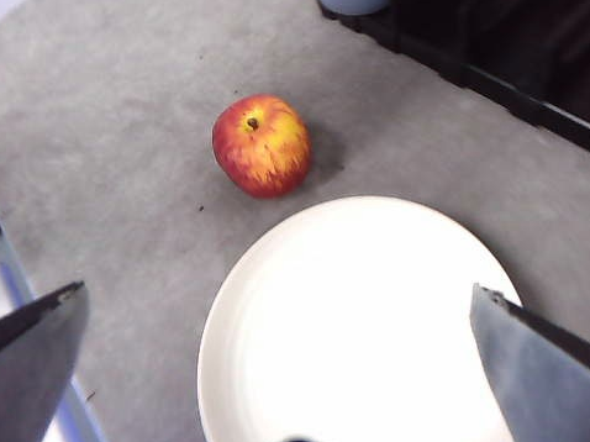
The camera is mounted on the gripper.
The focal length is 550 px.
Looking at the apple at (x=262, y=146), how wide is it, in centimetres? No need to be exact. 8 centimetres
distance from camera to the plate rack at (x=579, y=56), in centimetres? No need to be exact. 38 centimetres
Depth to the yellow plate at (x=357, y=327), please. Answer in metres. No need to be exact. 0.36 metres
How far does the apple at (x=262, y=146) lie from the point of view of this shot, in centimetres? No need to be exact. 39 centimetres
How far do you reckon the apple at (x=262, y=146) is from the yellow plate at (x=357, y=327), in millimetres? 139 millimetres
